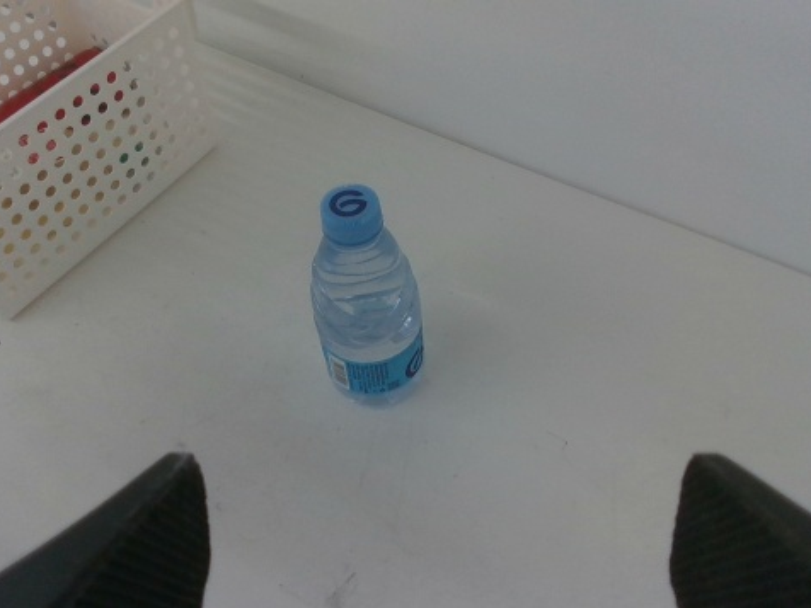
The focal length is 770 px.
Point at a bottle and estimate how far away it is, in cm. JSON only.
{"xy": [367, 300], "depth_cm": 42.4}
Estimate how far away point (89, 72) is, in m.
0.513
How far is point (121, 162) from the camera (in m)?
0.579
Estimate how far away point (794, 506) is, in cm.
9.8
